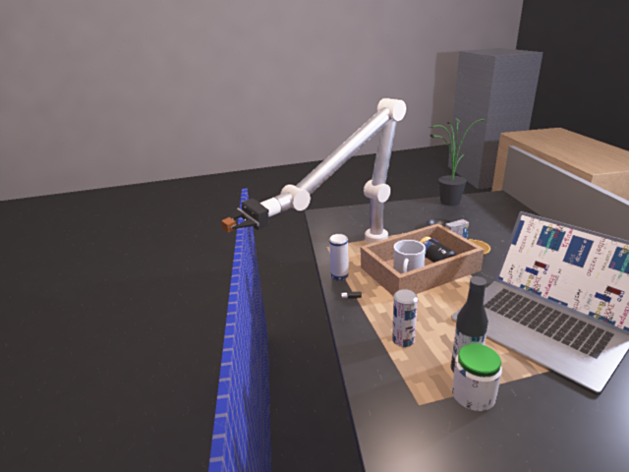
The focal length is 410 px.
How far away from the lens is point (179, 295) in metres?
2.380

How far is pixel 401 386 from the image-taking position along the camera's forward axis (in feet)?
2.843

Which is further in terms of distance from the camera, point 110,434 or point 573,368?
point 110,434

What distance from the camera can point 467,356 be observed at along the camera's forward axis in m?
0.790

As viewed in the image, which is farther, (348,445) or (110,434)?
(110,434)

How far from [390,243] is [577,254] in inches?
19.41

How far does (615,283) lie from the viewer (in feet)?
3.167

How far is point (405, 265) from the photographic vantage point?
113.6cm

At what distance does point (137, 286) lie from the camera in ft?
8.166

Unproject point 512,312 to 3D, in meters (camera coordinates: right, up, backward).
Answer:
(0.501, -0.193, -1.038)

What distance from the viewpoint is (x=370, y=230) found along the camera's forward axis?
1415 mm

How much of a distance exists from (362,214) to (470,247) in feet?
1.652

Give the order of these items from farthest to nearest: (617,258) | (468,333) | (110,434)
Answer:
(110,434), (617,258), (468,333)

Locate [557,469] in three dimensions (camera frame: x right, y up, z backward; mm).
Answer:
(411, -394, -693)

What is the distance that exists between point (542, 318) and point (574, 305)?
9.1cm

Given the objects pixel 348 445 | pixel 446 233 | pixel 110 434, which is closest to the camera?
pixel 446 233

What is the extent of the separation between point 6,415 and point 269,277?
1.368 metres

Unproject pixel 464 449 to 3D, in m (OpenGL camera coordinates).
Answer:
(0.268, -0.382, -0.734)

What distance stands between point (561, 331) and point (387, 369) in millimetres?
429

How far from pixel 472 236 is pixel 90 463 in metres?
1.582

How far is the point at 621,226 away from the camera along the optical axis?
3.850 ft

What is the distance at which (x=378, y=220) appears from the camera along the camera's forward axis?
4.511ft

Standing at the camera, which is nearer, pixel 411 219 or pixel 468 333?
pixel 468 333
